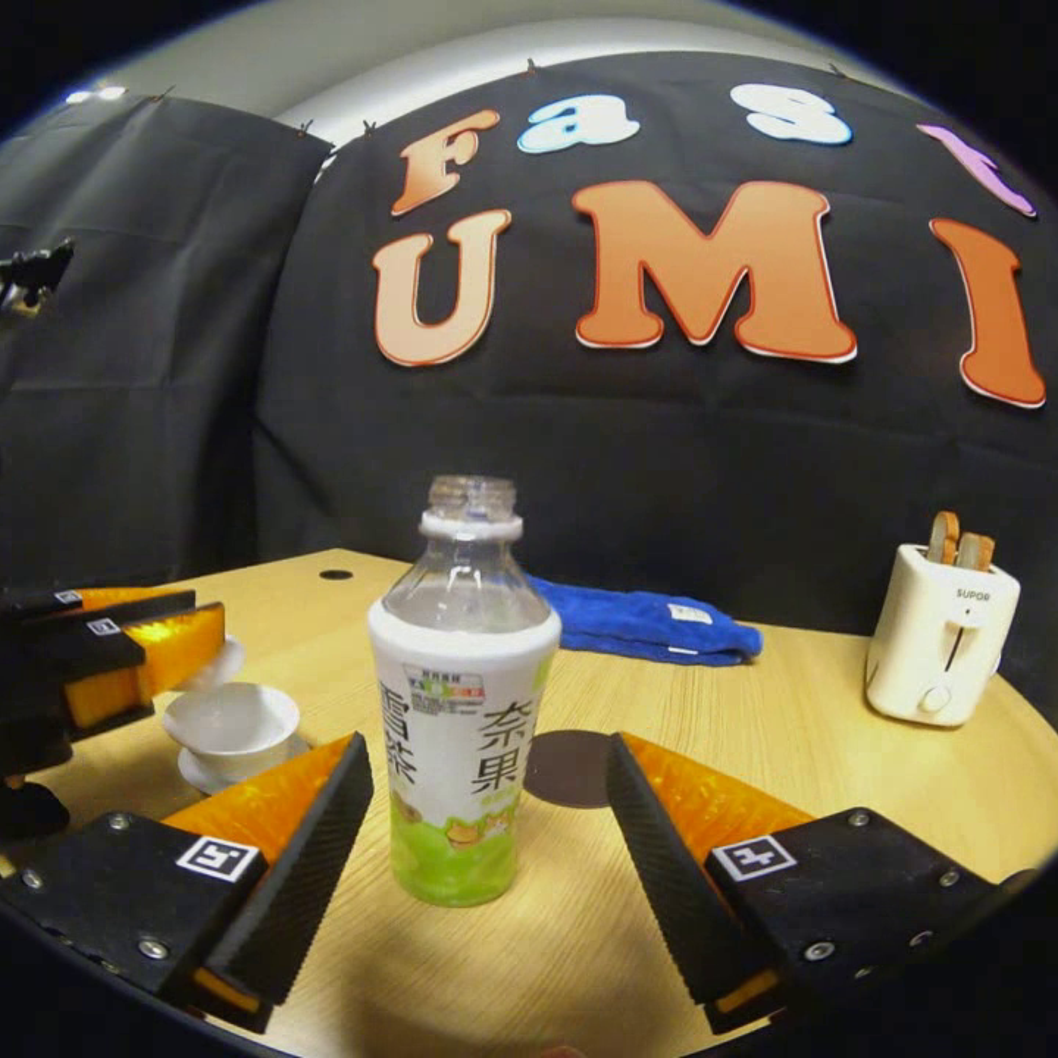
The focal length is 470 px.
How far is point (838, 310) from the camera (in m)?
0.335
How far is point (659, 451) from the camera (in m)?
0.494
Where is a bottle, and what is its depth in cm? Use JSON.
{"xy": [462, 706], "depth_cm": 12.8}
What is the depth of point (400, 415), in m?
0.678
